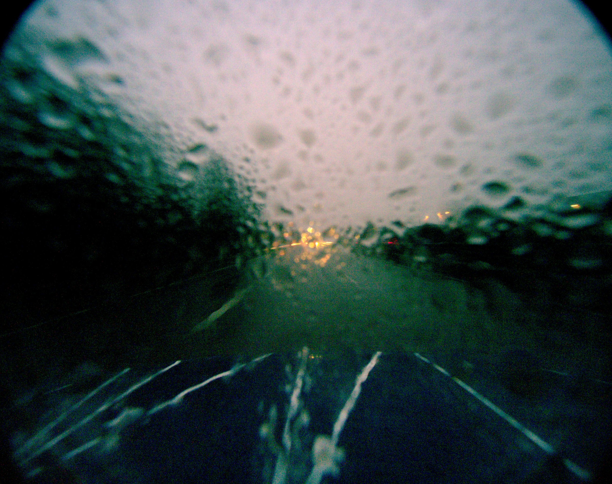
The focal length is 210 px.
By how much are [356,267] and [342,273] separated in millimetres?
2007

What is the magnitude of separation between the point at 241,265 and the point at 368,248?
13.0m

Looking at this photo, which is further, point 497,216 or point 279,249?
point 279,249

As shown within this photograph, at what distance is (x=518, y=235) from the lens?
20.9 metres

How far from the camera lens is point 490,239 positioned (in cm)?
2367

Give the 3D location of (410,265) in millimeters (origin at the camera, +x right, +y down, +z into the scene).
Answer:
(6031, 1201, 12484)

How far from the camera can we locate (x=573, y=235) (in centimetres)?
1688

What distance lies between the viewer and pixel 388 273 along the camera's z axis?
10.4 meters

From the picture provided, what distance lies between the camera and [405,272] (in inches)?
406

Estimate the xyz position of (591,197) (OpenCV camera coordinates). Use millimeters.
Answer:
(69989, -11396, 52931)

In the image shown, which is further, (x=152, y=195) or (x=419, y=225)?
(x=419, y=225)

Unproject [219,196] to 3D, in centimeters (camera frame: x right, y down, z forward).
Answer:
(-940, -513, 2305)

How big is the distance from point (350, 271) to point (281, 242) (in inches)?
2582

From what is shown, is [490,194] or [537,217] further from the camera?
[490,194]

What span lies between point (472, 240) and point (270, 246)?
42786 millimetres

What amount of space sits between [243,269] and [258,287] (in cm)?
675

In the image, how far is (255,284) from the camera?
8.80 m

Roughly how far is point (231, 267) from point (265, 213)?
19268 millimetres

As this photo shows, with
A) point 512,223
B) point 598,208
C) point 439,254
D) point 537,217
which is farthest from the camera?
point 598,208

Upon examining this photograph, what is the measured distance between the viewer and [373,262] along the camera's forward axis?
15.1m

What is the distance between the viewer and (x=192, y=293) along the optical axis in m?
7.78

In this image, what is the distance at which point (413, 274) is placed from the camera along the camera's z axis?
9762 mm

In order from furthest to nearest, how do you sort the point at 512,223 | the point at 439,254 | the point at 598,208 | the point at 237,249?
the point at 598,208, the point at 237,249, the point at 512,223, the point at 439,254
